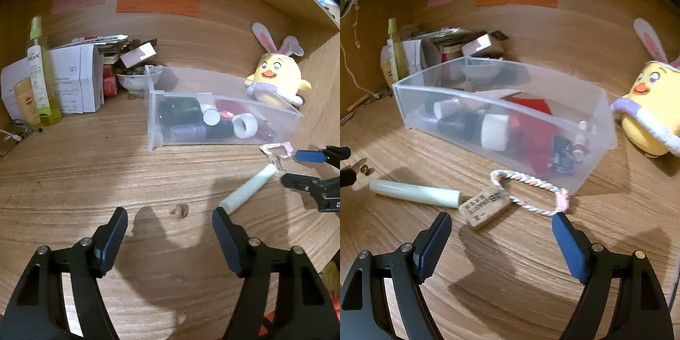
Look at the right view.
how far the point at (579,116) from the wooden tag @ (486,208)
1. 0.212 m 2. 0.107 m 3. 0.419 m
1.

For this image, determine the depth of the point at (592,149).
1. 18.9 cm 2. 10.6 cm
2.

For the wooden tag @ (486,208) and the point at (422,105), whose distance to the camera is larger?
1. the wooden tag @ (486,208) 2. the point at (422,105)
2.

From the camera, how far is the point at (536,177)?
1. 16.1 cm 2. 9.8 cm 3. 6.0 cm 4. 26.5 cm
1.

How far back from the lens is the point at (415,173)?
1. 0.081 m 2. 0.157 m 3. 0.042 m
2.

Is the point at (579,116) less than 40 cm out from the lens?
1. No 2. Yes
2.

